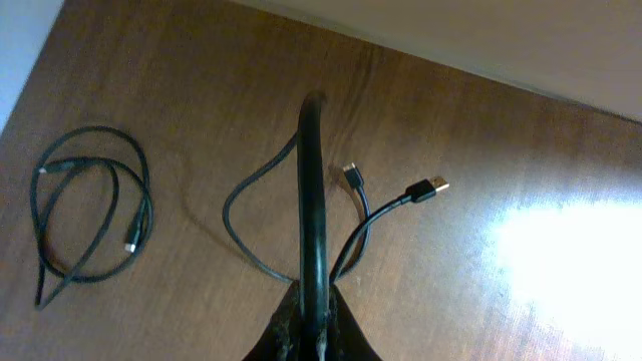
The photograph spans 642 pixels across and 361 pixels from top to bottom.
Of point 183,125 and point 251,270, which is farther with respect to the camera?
point 183,125

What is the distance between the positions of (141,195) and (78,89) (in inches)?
6.60

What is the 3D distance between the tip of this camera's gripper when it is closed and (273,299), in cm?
28.9

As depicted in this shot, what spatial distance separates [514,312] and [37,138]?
1.970 ft

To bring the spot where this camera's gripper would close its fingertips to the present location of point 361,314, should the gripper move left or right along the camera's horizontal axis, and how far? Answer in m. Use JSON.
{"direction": "right", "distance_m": 0.047}

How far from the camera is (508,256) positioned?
351 millimetres

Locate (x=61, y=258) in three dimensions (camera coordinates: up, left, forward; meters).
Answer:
(-0.094, 0.307, 0.386)

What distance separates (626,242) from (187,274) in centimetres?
48.2

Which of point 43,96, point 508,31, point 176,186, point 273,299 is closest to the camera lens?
point 508,31

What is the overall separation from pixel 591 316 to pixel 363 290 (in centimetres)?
23.8

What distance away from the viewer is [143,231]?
1.257ft

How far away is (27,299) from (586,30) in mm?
631

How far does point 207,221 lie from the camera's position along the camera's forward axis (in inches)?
14.95

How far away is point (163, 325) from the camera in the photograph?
36.7cm

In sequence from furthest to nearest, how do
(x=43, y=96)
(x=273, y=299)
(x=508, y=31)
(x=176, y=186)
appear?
(x=43, y=96)
(x=176, y=186)
(x=273, y=299)
(x=508, y=31)

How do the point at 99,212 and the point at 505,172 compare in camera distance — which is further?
the point at 99,212

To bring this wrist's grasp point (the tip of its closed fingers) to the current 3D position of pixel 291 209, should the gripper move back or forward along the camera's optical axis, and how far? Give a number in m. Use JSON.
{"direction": "forward", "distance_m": 0.279}

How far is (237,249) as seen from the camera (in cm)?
37.3

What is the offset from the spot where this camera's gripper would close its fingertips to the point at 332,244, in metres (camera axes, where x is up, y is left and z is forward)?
(-0.037, -0.016, 0.270)

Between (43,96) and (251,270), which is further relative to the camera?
(43,96)

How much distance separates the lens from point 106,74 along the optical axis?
0.42 meters

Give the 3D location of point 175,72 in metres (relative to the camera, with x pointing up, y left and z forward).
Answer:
(0.135, 0.181, 0.409)

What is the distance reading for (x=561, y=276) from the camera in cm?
34.4

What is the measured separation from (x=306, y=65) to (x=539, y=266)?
34.7 cm

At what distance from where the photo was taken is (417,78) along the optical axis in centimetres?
38.5

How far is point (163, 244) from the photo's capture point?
38.0 cm

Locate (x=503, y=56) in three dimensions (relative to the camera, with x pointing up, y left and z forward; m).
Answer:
(0.128, -0.192, 0.335)
